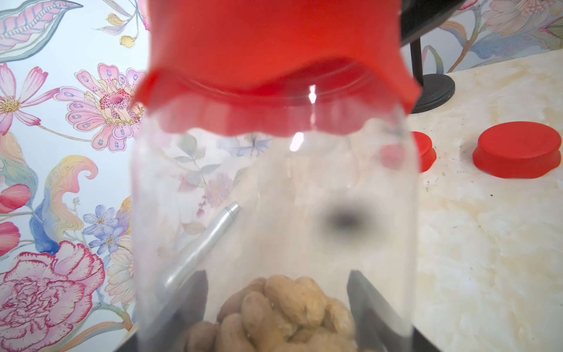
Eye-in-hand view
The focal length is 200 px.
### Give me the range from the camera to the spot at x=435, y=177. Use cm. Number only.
29.0

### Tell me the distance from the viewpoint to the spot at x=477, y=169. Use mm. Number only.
269

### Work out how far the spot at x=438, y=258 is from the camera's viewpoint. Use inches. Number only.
8.8

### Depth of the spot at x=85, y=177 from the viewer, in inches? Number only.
12.8

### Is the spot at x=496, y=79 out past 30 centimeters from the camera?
yes

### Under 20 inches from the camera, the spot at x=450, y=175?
yes

